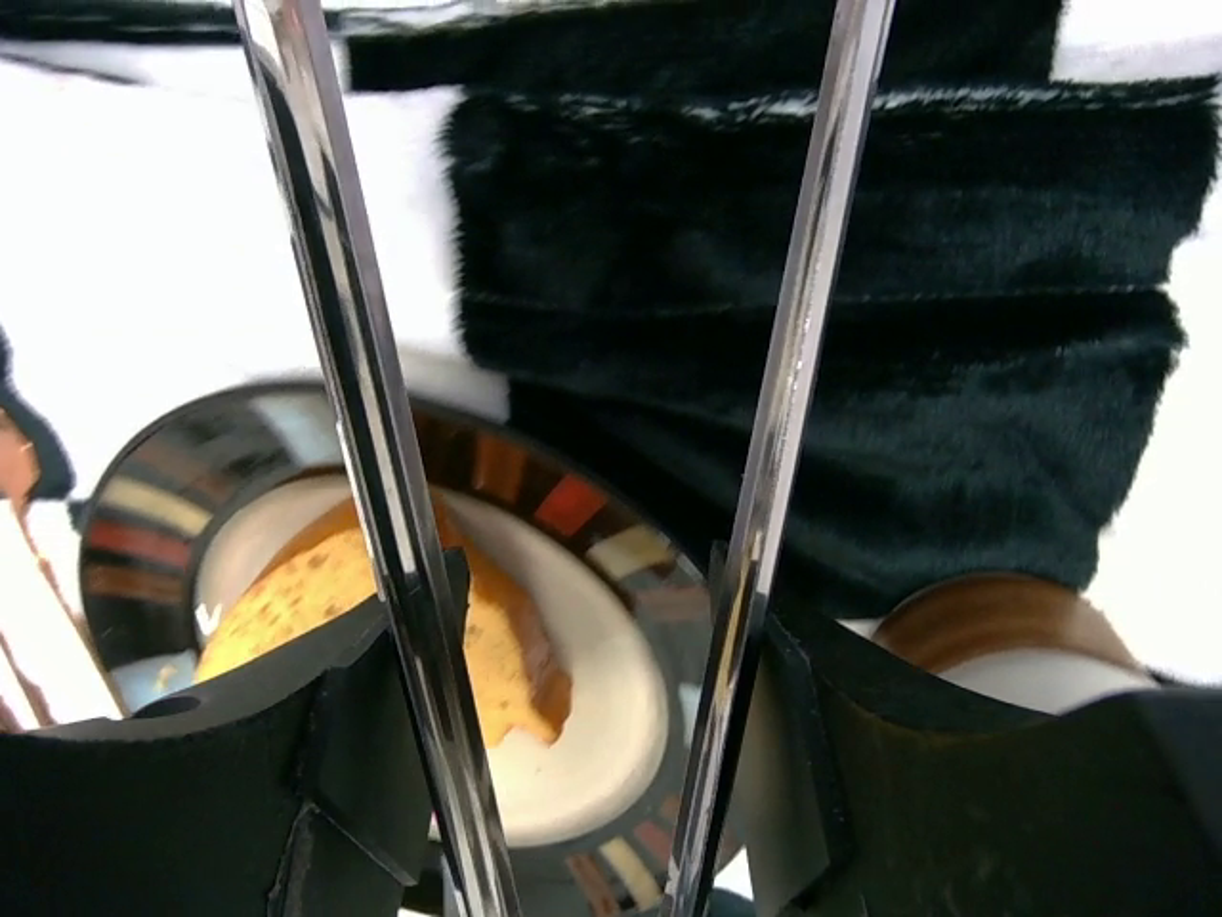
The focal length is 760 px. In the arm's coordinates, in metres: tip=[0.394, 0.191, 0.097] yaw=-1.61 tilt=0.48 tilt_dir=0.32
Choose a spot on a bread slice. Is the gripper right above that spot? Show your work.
Bread slice: at (319, 577)
Where the gripper would land: (618, 488)
Offset right in the image ~ -0.079 m
Offset up in the image ~ -0.029 m
Image right, in the arm's axes = (cos(yaw), sin(yaw)) = (cos(-1.61), sin(-1.61)) = (-0.039, -0.999)
Image up, in the arm's axes = (-sin(yaw), cos(yaw)) = (0.999, -0.039)
Move = offset right * image right + offset up * image up = -0.079 * (-0.039, -0.999) + (-0.029) * (0.999, -0.039) = (-0.026, 0.080) m
Target = tip + move = (0.394, 0.191) + (-0.026, 0.080) = (0.368, 0.271) m
Length of the move = sqrt((-0.026)**2 + 0.080**2) = 0.084 m
Lined up (within 0.02 m)? 0.084 >= 0.02, so no
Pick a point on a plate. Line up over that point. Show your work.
Plate: at (210, 491)
Where the gripper would land: (618, 488)
Offset right in the image ~ -0.120 m
Offset up in the image ~ -0.015 m
Image right, in the arm's axes = (cos(yaw), sin(yaw)) = (cos(-1.61), sin(-1.61)) = (-0.039, -0.999)
Image up, in the arm's axes = (-sin(yaw), cos(yaw)) = (0.999, -0.039)
Move = offset right * image right + offset up * image up = -0.120 * (-0.039, -0.999) + (-0.015) * (0.999, -0.039) = (-0.010, 0.120) m
Target = tip + move = (0.394, 0.191) + (-0.010, 0.120) = (0.384, 0.311) m
Length of the move = sqrt((-0.010)**2 + 0.120**2) = 0.120 m
Lined up before moving (within 0.02 m)? 0.120 >= 0.02, so no
